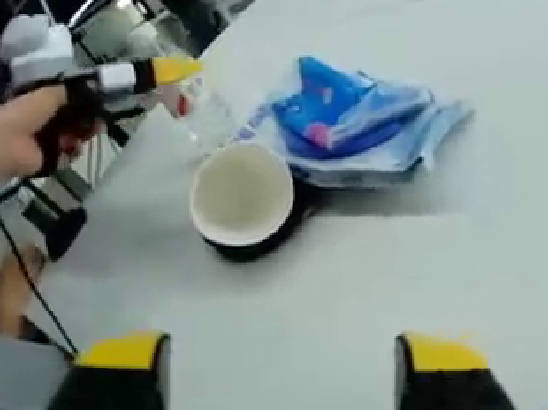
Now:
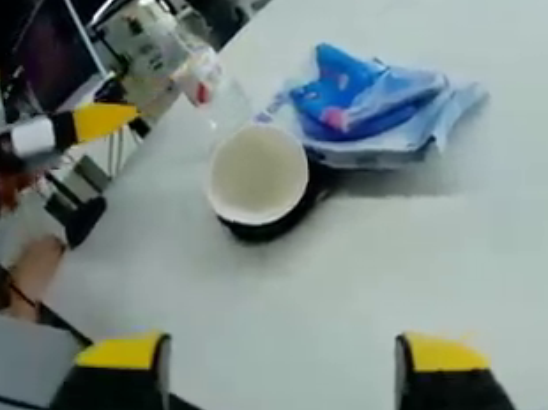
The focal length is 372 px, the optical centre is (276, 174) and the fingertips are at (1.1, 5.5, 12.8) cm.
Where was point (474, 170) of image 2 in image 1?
[461, 186]
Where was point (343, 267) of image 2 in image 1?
[332, 287]
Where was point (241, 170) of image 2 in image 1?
[224, 190]
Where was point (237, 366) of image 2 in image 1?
[230, 387]
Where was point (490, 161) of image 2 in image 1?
[477, 176]
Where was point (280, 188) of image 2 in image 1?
[265, 208]
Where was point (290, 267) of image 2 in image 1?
[278, 287]
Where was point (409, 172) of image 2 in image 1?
[395, 191]
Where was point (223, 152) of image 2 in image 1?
[206, 172]
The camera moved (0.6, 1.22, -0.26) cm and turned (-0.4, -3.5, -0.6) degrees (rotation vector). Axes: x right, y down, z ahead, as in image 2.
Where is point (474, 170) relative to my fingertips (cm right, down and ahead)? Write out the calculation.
Same point in image 1: (461, 186)
Lens distortion: too large to triangulate
Depth ≈ 22.0 cm
Right of the camera ≈ 13.0 cm
Down from the camera ≈ -0.3 cm
Offset = (right, down, depth) - fingertips = (13.0, -0.3, 22.0) - (1.1, 5.5, 12.8) = (11.9, -5.8, 9.2) cm
Would closing now pinch that exact spot? no
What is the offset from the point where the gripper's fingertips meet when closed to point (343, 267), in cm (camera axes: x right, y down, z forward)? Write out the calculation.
Same point in image 1: (332, 287)
Lens distortion: too large to triangulate
Depth ≈ 23.0 cm
Right of the camera ≈ 4.3 cm
Down from the camera ≈ 6.0 cm
Offset = (right, down, depth) - fingertips = (4.3, 6.0, 23.0) - (1.1, 5.5, 12.8) = (3.2, 0.5, 10.2) cm
Would closing now pinch that exact spot? no
